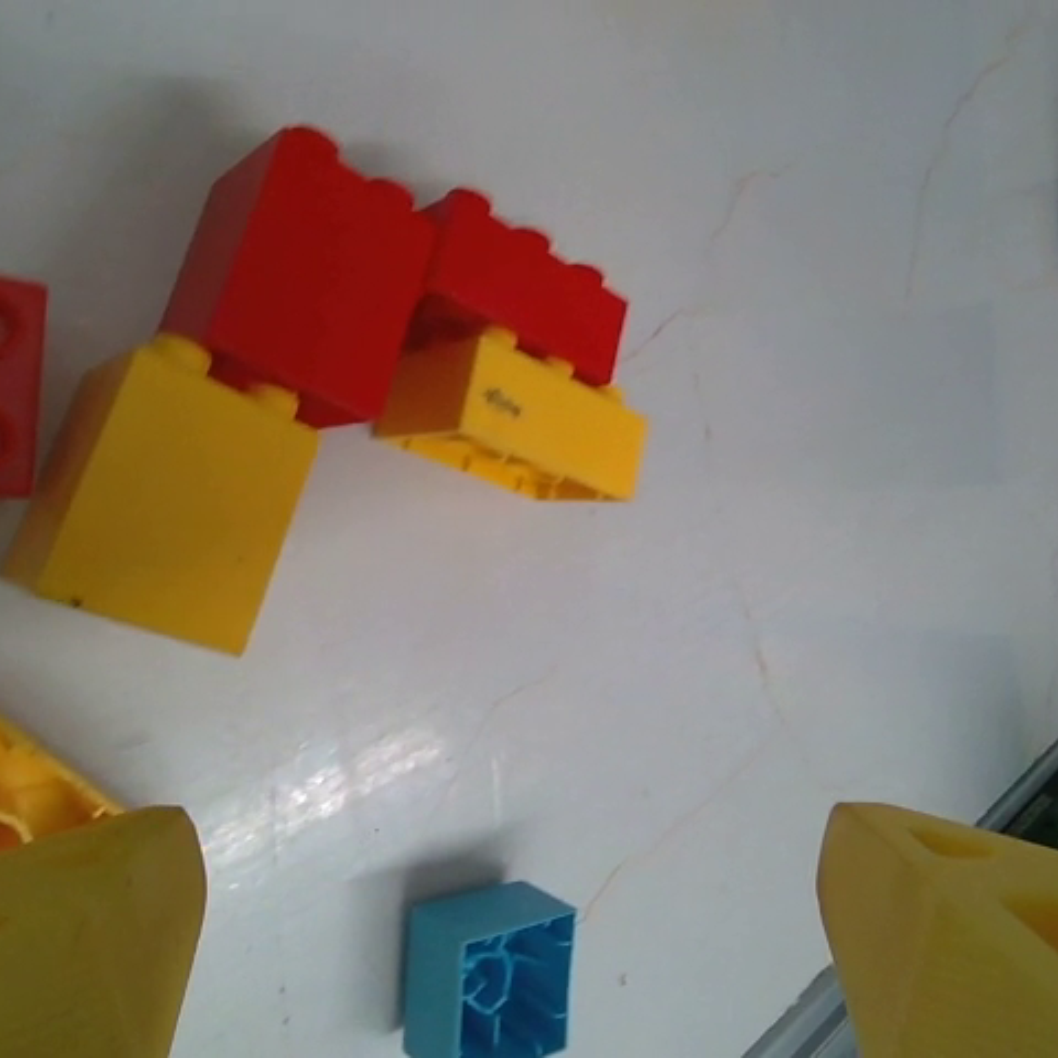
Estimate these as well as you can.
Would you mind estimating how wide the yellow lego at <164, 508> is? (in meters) 0.037 m
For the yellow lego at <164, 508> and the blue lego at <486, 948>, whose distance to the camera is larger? the blue lego
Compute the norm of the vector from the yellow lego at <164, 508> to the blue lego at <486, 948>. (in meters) 0.122 m
